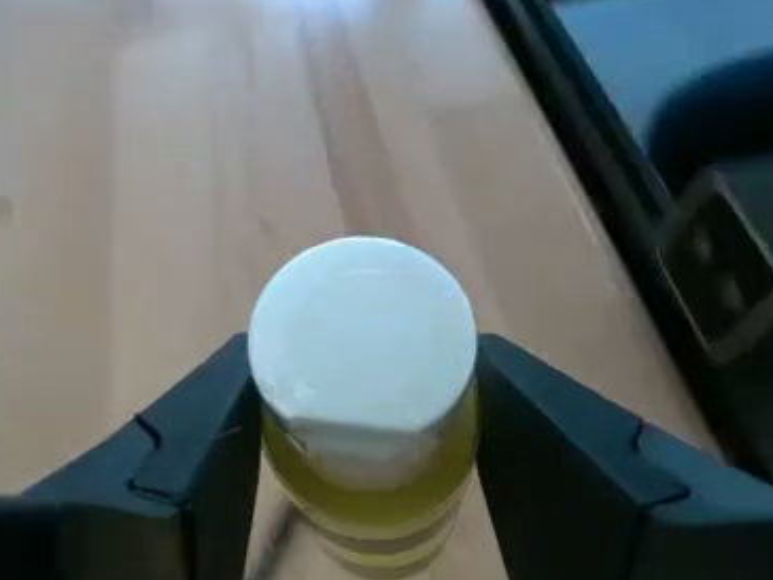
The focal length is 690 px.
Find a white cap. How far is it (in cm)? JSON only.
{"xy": [362, 345], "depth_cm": 8.1}
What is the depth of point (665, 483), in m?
0.06
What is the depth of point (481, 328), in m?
0.24
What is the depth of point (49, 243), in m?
0.28
